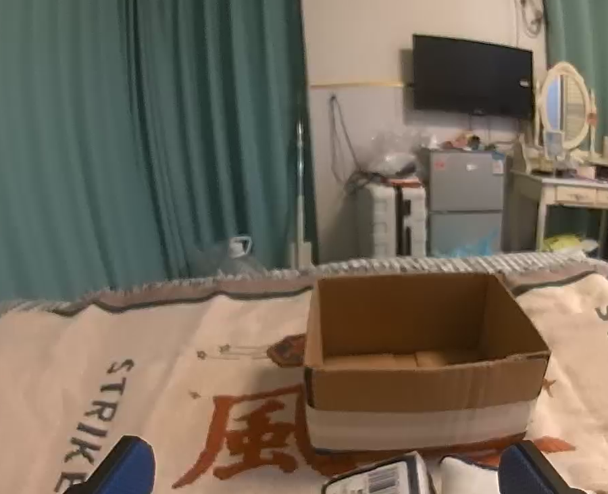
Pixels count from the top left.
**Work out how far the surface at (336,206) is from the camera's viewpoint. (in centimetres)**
231.7 cm

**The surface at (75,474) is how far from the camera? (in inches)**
14.1 in

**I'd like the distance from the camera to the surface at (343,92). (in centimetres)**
215.8 cm

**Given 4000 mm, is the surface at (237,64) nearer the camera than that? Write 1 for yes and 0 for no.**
1

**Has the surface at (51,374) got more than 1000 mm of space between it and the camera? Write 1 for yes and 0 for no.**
0

